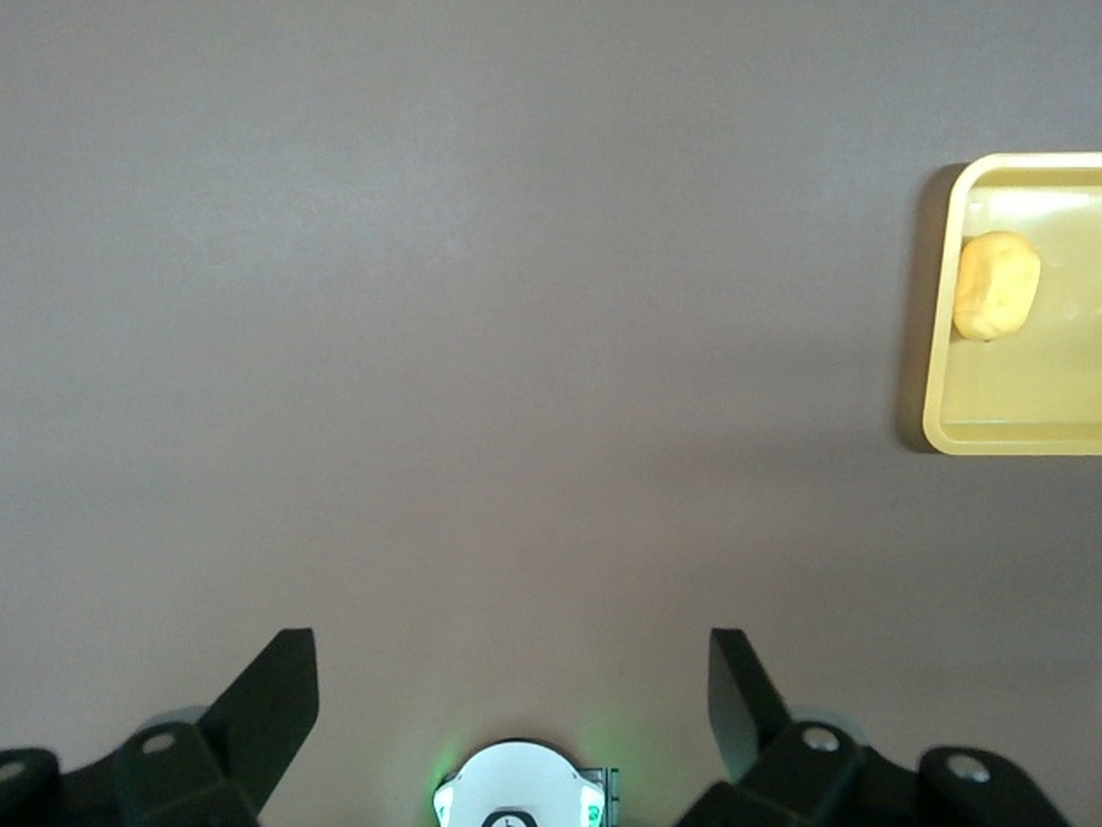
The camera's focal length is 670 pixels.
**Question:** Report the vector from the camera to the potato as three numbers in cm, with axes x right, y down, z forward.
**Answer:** (37.6, -13.4, 55.9)

